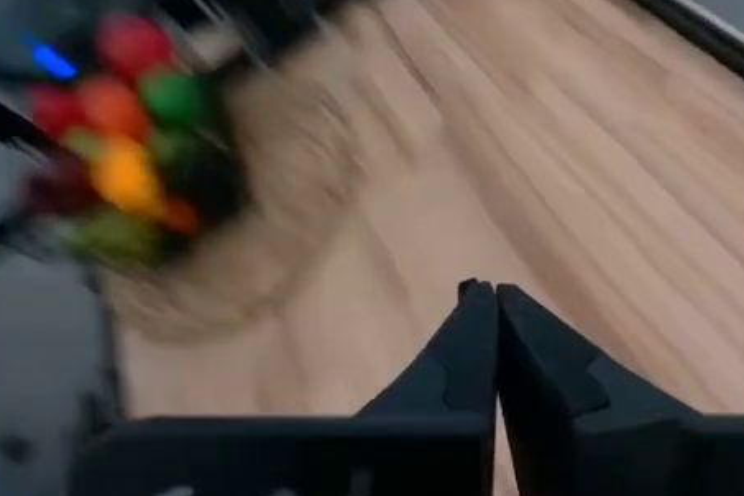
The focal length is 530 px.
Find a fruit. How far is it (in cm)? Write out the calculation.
Location: (115, 117)
Edge pixels: (89, 124), (136, 98)
Size in pixels = √((136 − 89)² + (124 − 98)²) = 54 px
Actual size ≈ 5.7 cm
Distance from the camera = focal length × actual size / size in pixels = 530 × 5.7 / 54 = 55.9 cm
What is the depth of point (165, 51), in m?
0.644
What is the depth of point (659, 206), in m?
0.483
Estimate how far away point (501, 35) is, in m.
0.654
